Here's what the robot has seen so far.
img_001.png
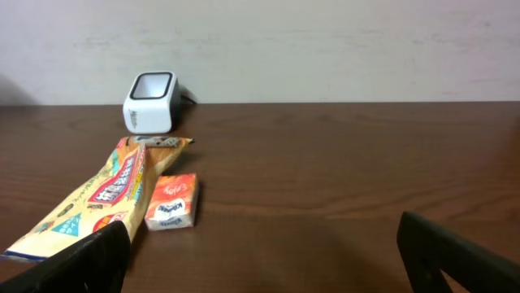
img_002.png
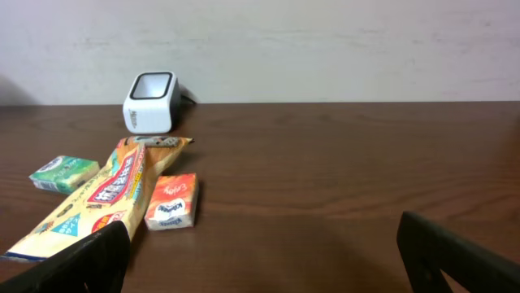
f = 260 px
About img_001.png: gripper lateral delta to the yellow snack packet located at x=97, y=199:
left by 19 cm
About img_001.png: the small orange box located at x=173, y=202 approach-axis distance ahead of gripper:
17 cm
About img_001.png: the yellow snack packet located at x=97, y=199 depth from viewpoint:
30 cm
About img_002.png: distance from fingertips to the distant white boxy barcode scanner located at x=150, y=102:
44 cm
